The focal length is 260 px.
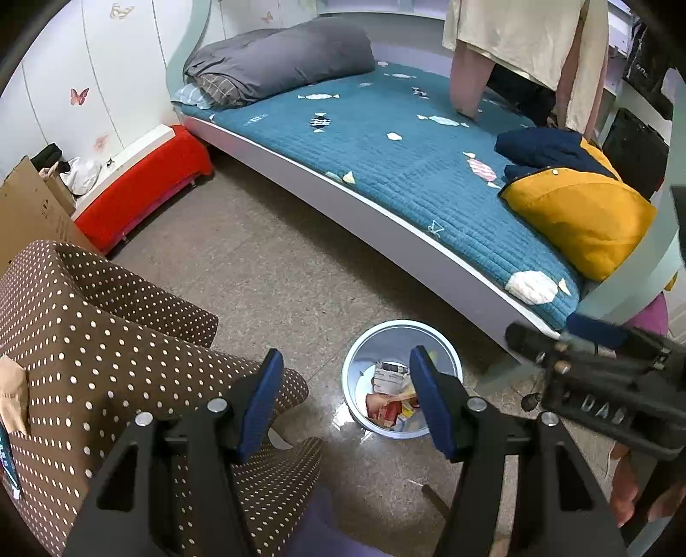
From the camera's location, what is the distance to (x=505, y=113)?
826 millimetres

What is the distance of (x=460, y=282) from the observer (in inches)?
19.05

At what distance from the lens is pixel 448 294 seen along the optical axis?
1.764ft

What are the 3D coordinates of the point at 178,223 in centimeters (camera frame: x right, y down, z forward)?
(-84.3, -31.8, 110.8)

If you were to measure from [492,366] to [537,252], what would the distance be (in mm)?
430

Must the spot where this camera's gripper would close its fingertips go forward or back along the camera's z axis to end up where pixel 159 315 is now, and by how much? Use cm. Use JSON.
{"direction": "forward", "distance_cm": 15.9}

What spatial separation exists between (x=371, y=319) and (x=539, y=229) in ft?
1.855

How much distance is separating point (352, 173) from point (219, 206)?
2.874ft

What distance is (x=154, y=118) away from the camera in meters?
0.985

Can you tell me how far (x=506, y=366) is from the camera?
56.2 centimetres

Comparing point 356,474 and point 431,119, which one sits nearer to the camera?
point 356,474

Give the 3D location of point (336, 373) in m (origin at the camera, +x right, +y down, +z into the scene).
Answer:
(-0.029, 0.259, 0.755)

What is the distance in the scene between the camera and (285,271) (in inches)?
37.03

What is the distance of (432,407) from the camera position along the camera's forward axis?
8.6 cm

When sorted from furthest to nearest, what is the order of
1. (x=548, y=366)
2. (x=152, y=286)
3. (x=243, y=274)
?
(x=243, y=274) > (x=152, y=286) > (x=548, y=366)

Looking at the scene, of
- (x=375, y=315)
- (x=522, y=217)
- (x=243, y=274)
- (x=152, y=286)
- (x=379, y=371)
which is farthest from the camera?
(x=243, y=274)

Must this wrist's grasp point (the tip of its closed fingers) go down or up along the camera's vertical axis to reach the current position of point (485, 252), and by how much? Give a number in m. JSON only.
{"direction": "up", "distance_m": 0.096}

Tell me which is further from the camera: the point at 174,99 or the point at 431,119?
the point at 174,99

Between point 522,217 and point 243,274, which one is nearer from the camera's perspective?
point 522,217

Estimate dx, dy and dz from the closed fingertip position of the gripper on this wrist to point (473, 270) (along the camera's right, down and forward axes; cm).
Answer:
(23.6, -6.4, 31.6)

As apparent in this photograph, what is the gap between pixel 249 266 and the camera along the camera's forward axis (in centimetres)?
95.7

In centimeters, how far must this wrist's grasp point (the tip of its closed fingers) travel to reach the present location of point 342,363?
67.0

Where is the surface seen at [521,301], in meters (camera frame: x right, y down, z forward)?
(0.320, 0.028, 0.406)

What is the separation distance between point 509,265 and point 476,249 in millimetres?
69

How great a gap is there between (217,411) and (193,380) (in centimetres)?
12.4

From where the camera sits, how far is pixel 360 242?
99.8 centimetres

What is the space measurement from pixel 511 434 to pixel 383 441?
70.6cm
